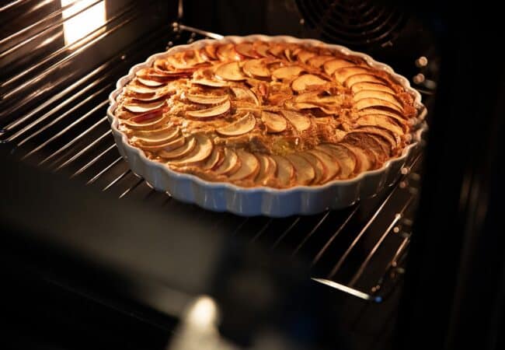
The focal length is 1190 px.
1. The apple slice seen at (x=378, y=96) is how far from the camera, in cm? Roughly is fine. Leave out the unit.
114
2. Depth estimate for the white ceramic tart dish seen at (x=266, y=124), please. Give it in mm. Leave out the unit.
1092
